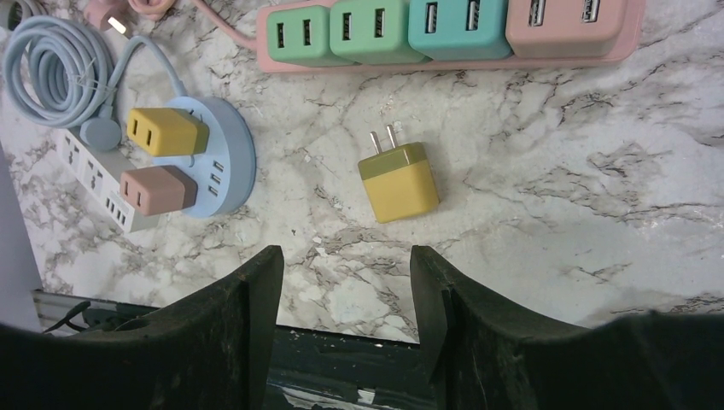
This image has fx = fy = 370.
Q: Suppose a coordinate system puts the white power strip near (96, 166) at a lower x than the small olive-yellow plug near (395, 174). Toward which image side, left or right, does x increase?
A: Right.
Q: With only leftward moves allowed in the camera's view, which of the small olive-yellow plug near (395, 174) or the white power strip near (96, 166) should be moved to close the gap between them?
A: The small olive-yellow plug.
